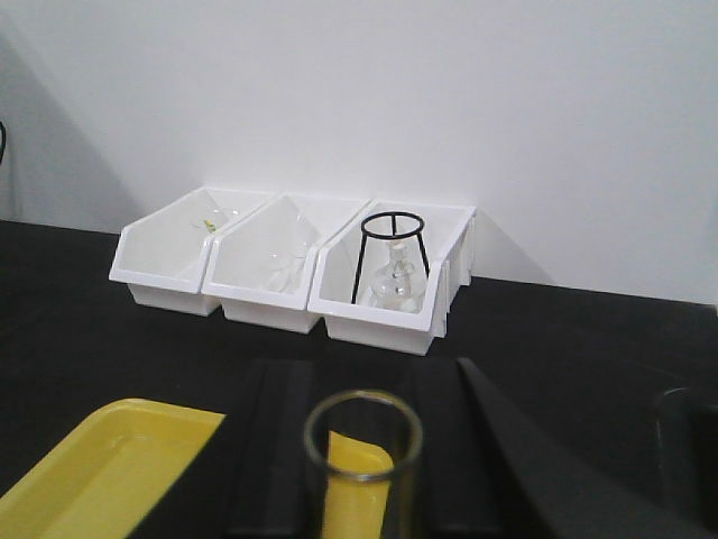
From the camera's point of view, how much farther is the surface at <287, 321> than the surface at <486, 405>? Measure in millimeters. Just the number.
629
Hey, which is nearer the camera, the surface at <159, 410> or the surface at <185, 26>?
surface at <159, 410>
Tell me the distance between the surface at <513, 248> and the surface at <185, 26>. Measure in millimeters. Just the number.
587
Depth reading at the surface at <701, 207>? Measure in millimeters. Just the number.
674
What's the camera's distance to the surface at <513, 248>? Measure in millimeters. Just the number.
792
